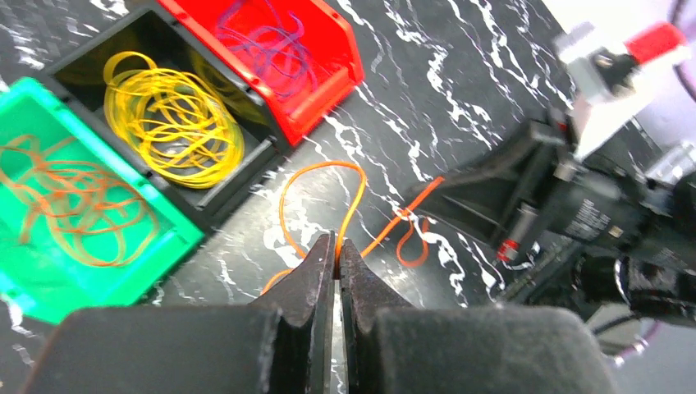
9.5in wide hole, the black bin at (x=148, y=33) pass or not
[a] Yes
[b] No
a
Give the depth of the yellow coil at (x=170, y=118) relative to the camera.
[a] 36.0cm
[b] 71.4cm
a
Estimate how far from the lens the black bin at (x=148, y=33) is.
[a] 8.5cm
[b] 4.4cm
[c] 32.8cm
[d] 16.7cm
c
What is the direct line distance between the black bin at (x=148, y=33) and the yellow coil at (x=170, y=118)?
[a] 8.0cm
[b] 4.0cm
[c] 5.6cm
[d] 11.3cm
a
